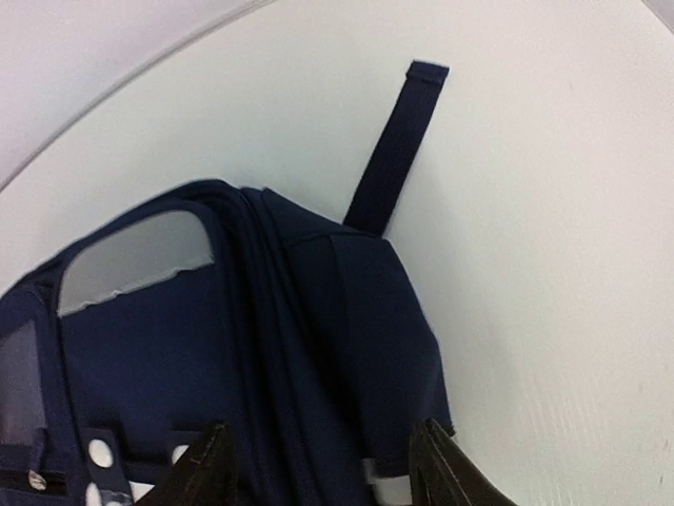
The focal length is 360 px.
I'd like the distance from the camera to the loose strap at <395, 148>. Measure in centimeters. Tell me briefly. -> It's 20.5 cm away.
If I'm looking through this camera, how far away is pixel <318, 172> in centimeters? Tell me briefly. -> 21.8 cm from the camera.
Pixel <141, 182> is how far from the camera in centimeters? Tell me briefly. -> The camera is 26.6 cm from pixel <141, 182>.
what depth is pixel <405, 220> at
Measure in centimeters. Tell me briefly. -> Looks like 19.3 cm.
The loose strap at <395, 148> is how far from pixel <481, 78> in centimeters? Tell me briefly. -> Around 8.0 cm, point to point.
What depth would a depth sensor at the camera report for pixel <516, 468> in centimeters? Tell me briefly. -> About 14.1 cm from the camera.
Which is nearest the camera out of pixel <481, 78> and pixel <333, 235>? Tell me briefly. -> The nearer one is pixel <333, 235>.
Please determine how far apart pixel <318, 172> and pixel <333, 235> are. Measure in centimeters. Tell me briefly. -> 10.0 cm or so.
